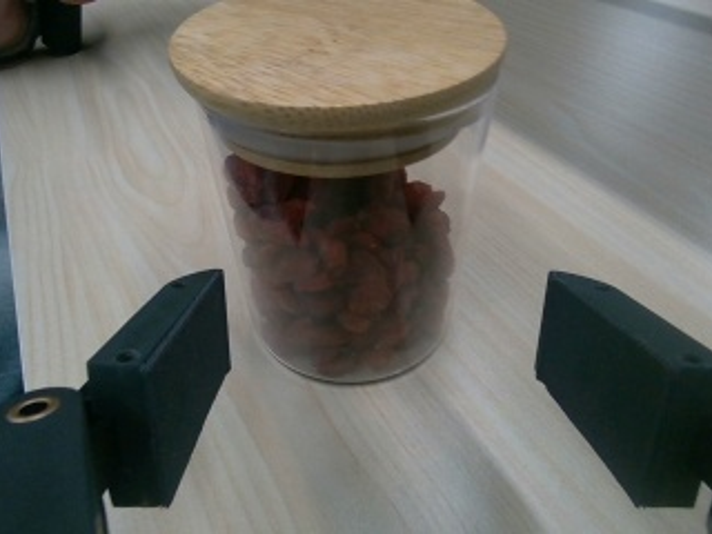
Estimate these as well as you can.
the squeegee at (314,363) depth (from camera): No squeegee in view
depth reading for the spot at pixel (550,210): 0.281 m
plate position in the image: Not in the image
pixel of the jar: (343,188)
